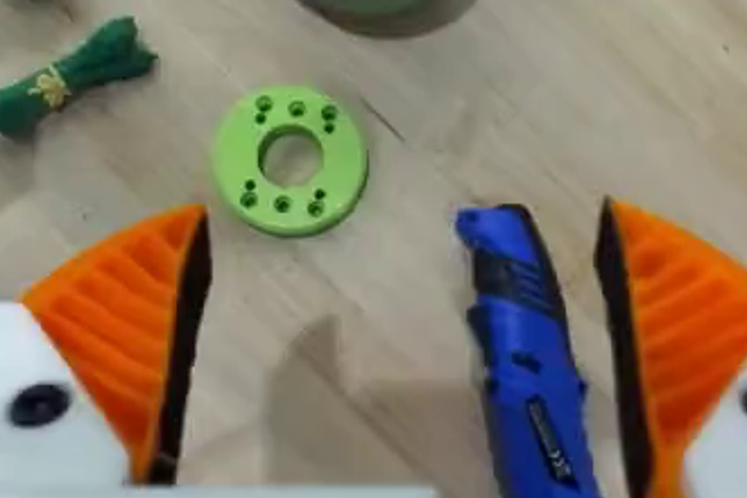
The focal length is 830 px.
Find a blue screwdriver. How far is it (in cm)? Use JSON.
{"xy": [535, 390], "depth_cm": 43.7}
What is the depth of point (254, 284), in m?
0.48
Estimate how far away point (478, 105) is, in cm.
51.5
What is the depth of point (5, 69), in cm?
49.6
